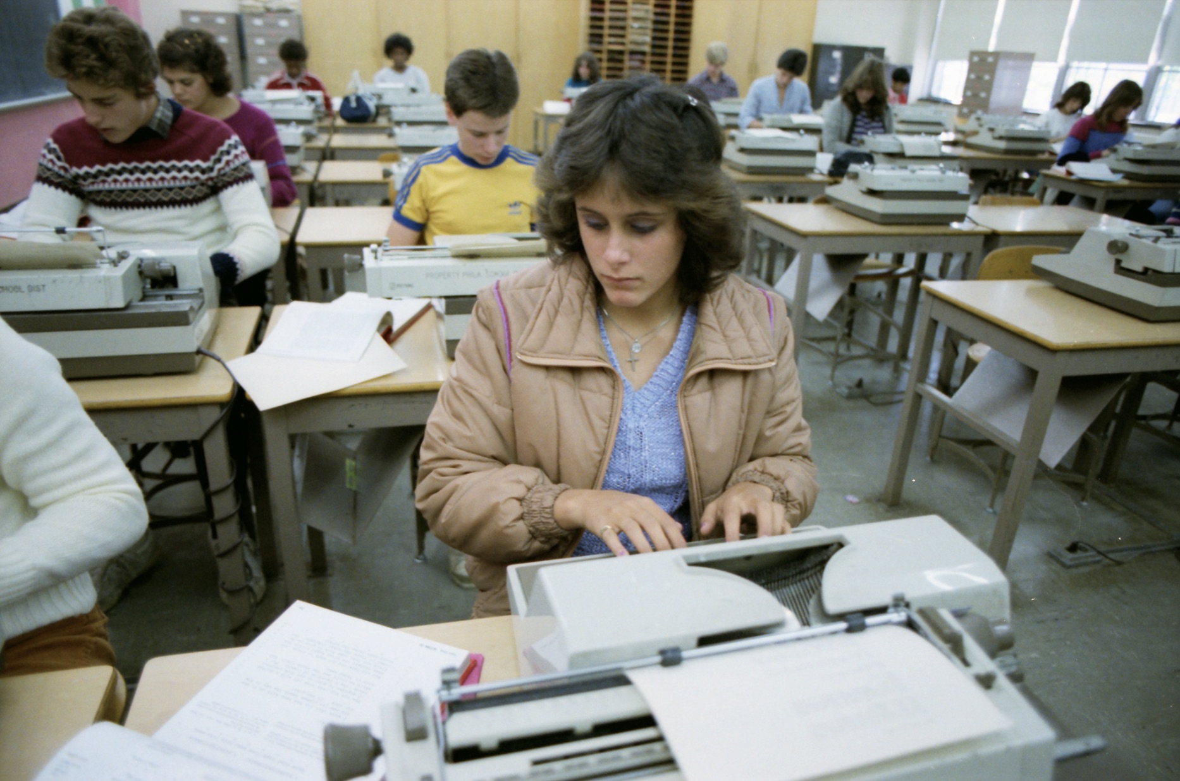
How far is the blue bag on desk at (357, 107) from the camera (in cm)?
578.9
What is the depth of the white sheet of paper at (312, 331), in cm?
181.9
